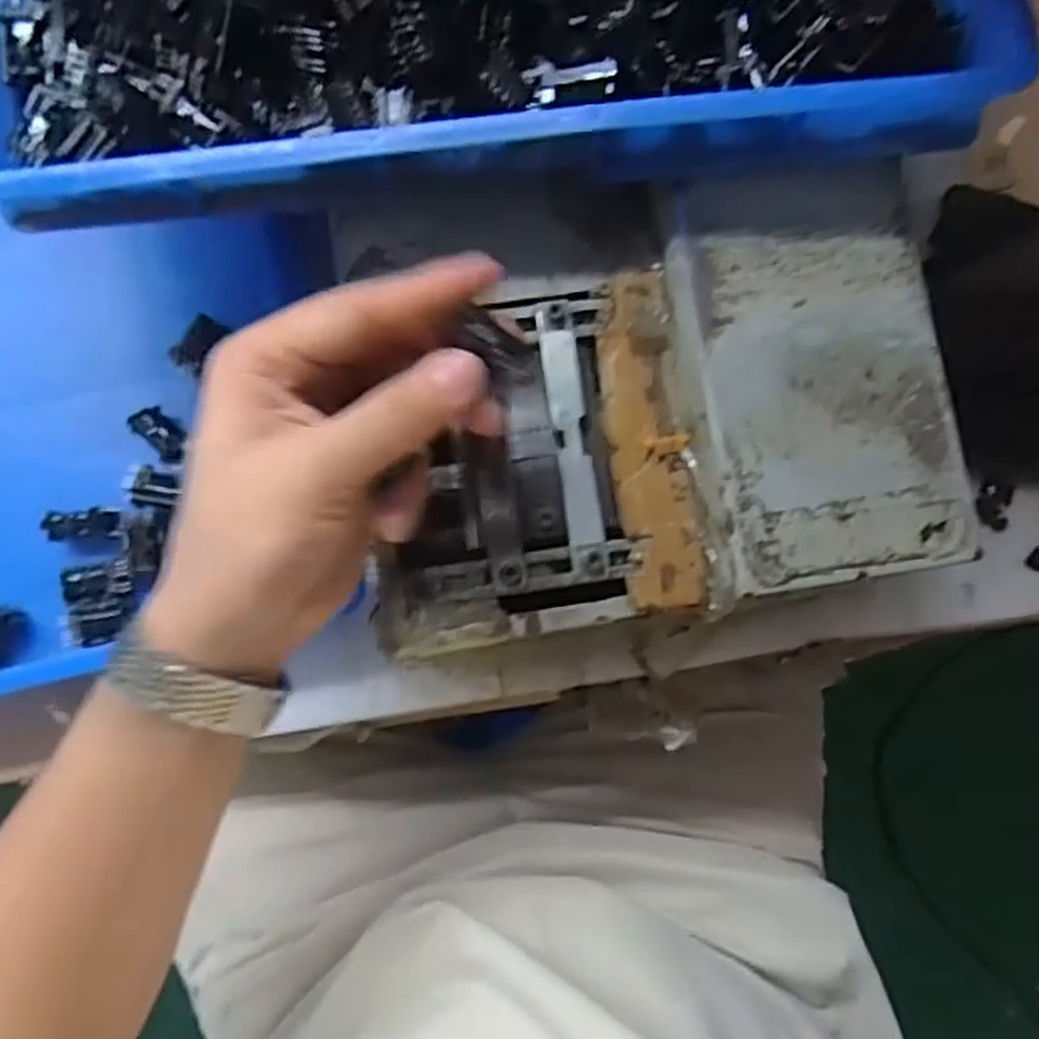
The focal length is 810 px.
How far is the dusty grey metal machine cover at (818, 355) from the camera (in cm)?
34.6
